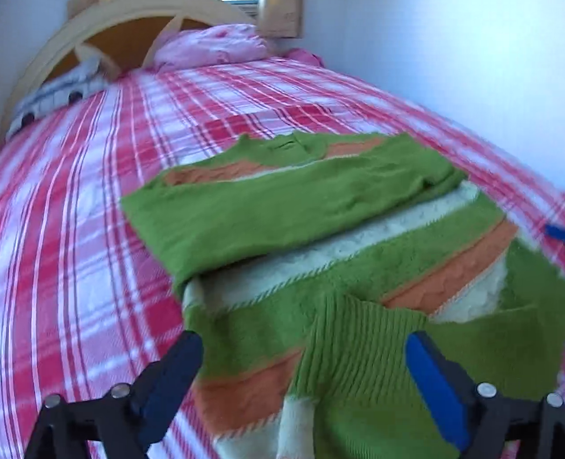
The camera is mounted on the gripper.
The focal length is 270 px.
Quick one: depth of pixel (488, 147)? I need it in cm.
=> 53.1 cm
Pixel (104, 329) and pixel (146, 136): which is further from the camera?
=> pixel (146, 136)
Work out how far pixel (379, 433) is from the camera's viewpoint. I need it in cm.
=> 11.3 cm
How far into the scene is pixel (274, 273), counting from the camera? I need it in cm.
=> 21.8 cm
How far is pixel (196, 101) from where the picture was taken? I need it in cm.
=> 60.2 cm
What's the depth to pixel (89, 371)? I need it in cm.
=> 15.1 cm
